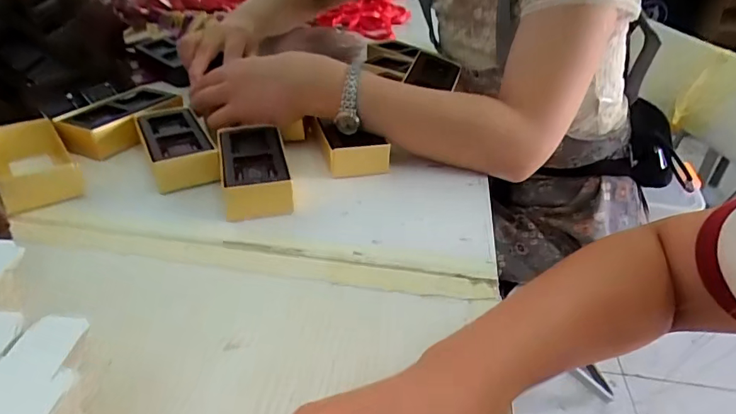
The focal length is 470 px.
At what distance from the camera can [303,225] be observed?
1.239 feet

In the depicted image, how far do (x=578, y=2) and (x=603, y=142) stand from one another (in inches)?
11.25

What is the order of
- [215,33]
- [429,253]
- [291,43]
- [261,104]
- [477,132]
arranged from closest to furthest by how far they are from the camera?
[429,253] < [477,132] < [261,104] < [215,33] < [291,43]

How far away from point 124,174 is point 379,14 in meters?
0.645

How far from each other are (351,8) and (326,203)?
22.93 inches

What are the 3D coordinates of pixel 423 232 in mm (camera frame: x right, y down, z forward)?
(45, 21, 378)

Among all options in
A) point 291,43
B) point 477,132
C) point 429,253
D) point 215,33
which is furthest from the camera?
point 291,43

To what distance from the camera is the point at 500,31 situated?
1.779 feet

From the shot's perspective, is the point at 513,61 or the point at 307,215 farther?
the point at 513,61

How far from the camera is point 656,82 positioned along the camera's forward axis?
35.77 inches

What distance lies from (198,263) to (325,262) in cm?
9.1

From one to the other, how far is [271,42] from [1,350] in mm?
530

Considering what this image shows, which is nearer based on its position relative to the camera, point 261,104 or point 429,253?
point 429,253

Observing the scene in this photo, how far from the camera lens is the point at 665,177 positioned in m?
0.728

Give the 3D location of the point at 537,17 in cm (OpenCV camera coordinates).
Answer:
(15.9, -17.6, 43.8)

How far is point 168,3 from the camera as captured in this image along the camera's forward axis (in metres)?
0.845

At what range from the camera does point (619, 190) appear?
2.324 ft

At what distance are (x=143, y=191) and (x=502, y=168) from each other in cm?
32.9

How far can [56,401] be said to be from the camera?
20.9 cm

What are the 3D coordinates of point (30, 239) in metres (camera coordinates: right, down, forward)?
(-0.251, 0.024, 0.352)

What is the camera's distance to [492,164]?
44.7 cm

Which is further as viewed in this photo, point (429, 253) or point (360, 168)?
point (360, 168)

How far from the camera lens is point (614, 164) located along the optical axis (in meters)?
0.710
